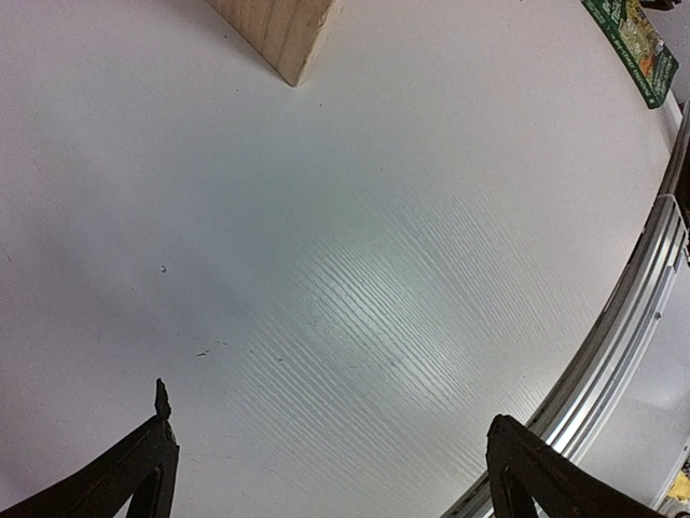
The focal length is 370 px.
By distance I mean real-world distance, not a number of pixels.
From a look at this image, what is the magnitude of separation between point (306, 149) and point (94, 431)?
260mm

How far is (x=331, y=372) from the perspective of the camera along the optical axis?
25.5cm

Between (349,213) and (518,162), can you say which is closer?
(349,213)

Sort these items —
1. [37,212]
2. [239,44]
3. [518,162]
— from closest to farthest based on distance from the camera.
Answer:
1. [37,212]
2. [239,44]
3. [518,162]

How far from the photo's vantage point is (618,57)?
370 mm

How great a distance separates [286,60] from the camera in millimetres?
224

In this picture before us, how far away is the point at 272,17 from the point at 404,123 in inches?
5.13

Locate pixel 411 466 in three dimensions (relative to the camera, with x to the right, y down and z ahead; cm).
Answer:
(6.6, 18.3, 27.4)

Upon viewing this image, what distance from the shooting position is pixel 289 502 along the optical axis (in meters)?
0.246

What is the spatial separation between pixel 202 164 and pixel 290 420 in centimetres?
19.0

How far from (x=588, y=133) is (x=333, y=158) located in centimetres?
30.9

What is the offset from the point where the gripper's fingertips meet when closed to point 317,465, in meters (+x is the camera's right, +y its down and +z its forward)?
(-0.013, 0.112, 0.159)

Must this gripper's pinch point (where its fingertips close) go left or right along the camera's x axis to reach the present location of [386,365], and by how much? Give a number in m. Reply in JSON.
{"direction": "right", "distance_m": 0.039}

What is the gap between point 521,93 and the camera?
30.7cm

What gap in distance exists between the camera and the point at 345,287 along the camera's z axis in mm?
259

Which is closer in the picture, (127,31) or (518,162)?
(127,31)

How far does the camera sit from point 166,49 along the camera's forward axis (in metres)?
0.223

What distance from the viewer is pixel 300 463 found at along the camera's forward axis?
0.816ft

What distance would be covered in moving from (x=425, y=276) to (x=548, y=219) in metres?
0.150

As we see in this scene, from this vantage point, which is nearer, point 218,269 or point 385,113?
point 218,269

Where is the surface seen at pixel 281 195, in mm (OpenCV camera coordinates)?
(-36, -39, 247)

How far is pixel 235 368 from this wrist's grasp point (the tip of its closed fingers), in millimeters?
162

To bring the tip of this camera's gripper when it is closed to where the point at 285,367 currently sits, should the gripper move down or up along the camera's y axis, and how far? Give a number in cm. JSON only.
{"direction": "down", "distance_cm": 2.7}

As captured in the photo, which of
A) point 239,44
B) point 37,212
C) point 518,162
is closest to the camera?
point 37,212

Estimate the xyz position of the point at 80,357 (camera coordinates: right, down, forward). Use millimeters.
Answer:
(-178, 73, 208)

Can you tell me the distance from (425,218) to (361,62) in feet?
0.438

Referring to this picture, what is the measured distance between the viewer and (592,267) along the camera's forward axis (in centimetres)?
33.4
